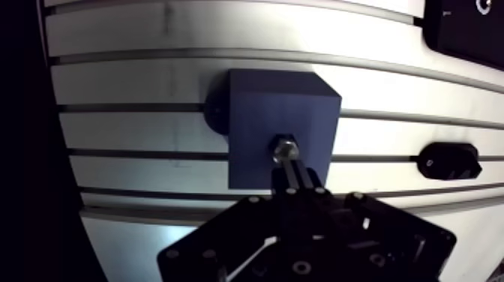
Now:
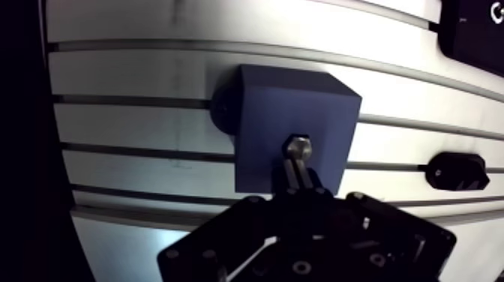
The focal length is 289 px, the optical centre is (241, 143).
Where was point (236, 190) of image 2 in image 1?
[230, 187]
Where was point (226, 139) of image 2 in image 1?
[221, 139]
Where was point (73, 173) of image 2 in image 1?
[81, 177]
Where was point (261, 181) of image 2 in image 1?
[254, 177]
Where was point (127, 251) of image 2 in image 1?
[134, 247]
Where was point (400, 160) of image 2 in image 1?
[391, 152]
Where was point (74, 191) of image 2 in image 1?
[82, 193]
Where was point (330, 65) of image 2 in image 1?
[316, 65]
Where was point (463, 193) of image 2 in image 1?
[456, 182]
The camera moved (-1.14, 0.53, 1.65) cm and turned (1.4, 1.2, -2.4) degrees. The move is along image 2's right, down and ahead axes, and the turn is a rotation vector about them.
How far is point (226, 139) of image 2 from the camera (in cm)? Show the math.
Same point in image 1: (221, 139)
Lens distortion: small
With the camera's turn undone = (221, 139) rotated by (-1.4, -1.2, 2.4) degrees = (215, 145)
Shift in x = 215 - 226 = -11 px
Pixels from centre = 215 - 241 = -26 px
Depth = (focal length * move right - pixels from centre * move ahead) / shift = (289 * (-1.14) - (-26) * 1.65) / (-11) = (-329.46 - (-42.9)) / (-11) = -286.56 / (-11) = 26.1 cm
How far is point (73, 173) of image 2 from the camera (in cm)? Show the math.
Same point in image 1: (81, 177)
Lens distortion: too large to triangulate
Depth ~ 26.6 cm
